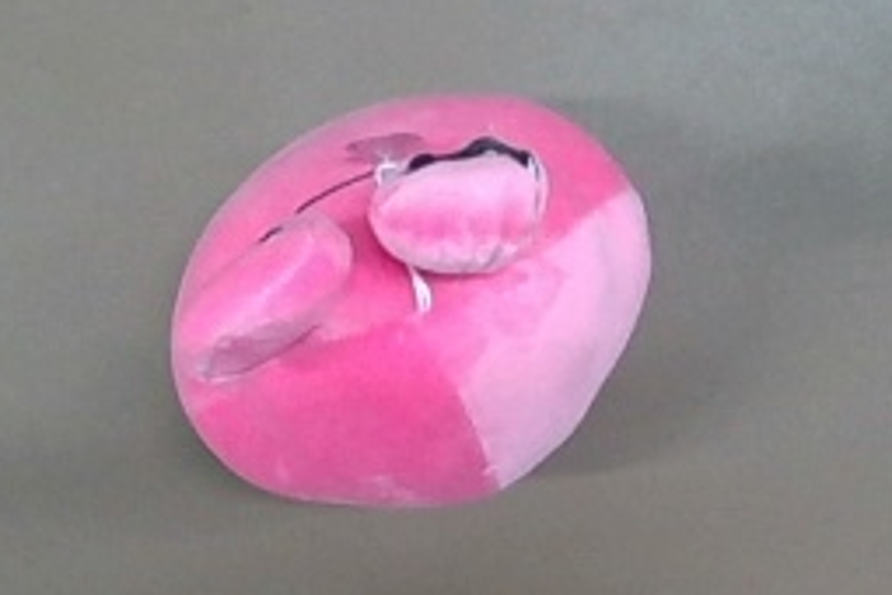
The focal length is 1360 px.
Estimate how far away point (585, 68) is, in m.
0.56
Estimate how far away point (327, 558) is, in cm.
61.1
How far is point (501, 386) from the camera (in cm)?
46.4
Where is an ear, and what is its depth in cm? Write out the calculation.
Pixel: (281, 285)
Edge pixels: (177, 362), (349, 242)
Size in the image = √((349 − 177)² + (362 − 242)²) = 210 px
True size ≈ 6.4 cm
Depth = focal length × true size ÷ size in the image = 1360 × 6.4 ÷ 210 = 41.4 cm
